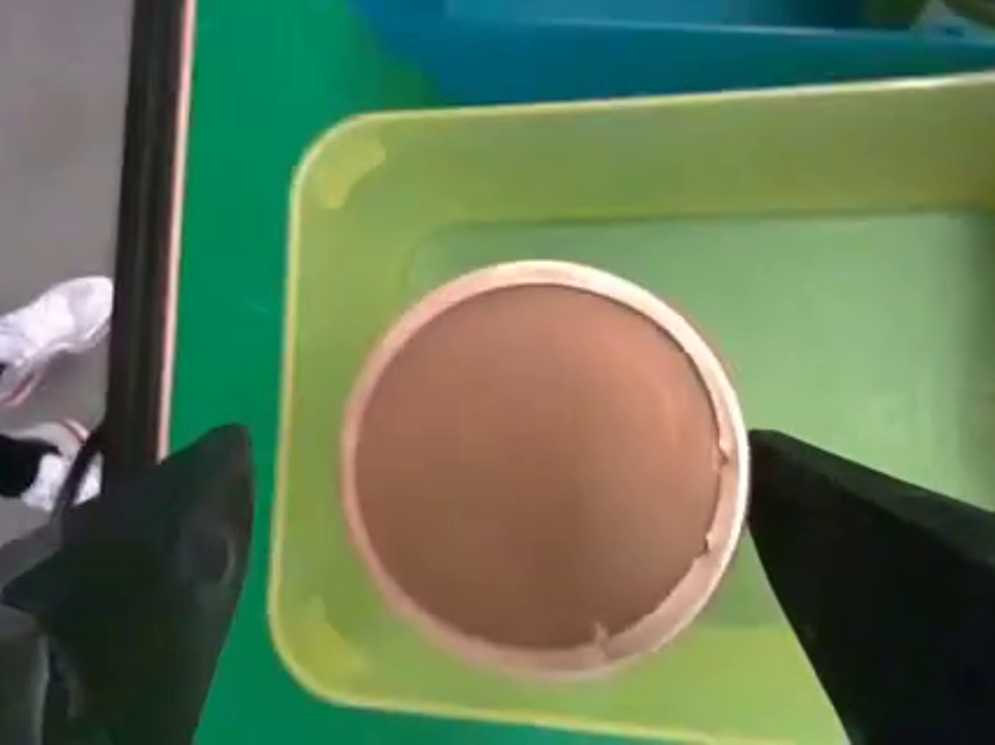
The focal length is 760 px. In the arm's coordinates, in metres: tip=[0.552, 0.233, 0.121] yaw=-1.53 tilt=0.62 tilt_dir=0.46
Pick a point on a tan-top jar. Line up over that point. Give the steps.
Tan-top jar: pixel (538, 465)
Going straight down, the gripper lands at: (501, 459)
Gap right in the picture ≈ 0.007 m
Gap up in the picture ≈ -0.001 m
Picture right, in the arm's axes = (cos(yaw), sin(yaw)) = (cos(-1.53), sin(-1.53)) = (0.041, -0.999)
Picture up, in the arm's axes = (-sin(yaw), cos(yaw)) = (0.999, 0.041)
Move = gap right * picture right + gap up * picture up = 0.007 * (0.041, -0.999) + (-0.001) * (0.999, 0.041) = (-0.001, -0.007) m
Goal = tip + move = (0.552, 0.233) + (-0.001, -0.007) = (0.551, 0.226) m
Distance to move = sqrt((-0.001)^2 + (-0.007)^2) = 0.007 m
Already lined up (within 0.02 m)? 0.007 < 0.02, so yes
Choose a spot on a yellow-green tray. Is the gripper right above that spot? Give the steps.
Yellow-green tray: pixel (356, 185)
Going straight down, the gripper lands at: (501, 459)
Gap right in the picture ≈ -0.046 m
Gap up in the picture ≈ 0.070 m
Picture right, in the arm's axes = (cos(yaw), sin(yaw)) = (cos(-1.53), sin(-1.53)) = (0.041, -0.999)
Picture up, in the arm's axes = (-sin(yaw), cos(yaw)) = (0.999, 0.041)
Move = gap right * picture right + gap up * picture up = -0.046 * (0.041, -0.999) + 0.070 * (0.999, 0.041) = (0.068, 0.049) m
Goal = tip + move = (0.552, 0.233) + (0.068, 0.049) = (0.620, 0.282) m
Distance to move = sqrt(0.068^2 + 0.049^2) = 0.084 m
Lined up (within 0.02 m)? 0.084 >= 0.02, so no
